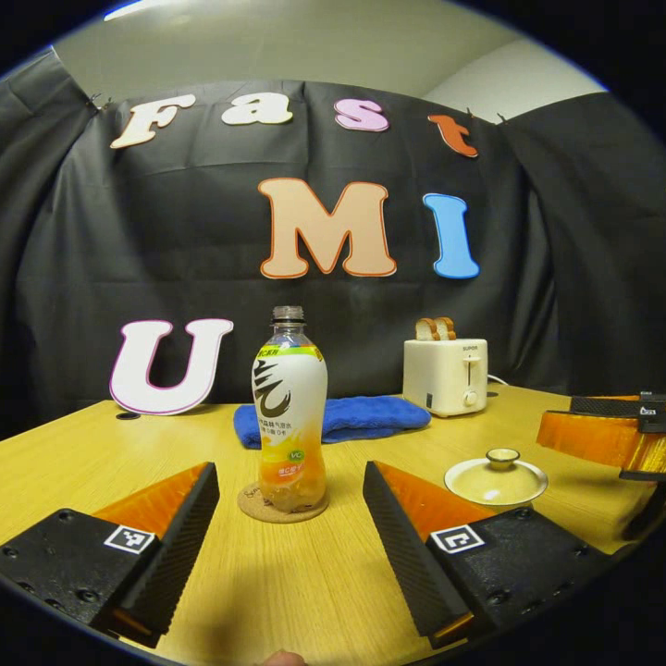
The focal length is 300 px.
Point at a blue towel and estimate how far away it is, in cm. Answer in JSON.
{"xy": [364, 417], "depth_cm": 43.7}
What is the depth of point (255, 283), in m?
0.731
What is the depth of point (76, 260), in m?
0.659
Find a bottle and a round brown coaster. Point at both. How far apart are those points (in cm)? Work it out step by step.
Bottle: at (290, 363), depth ≈ 21.4 cm
Round brown coaster: at (250, 500), depth ≈ 24.9 cm
Gap across the image ≈ 16.6 cm
Depth gap = 24.9 − 21.4 = 3.5 cm
Distance = √(gap across the image² + depth gap²) = √(16.6² + 3.5²) = 17.0 cm
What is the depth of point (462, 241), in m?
0.734
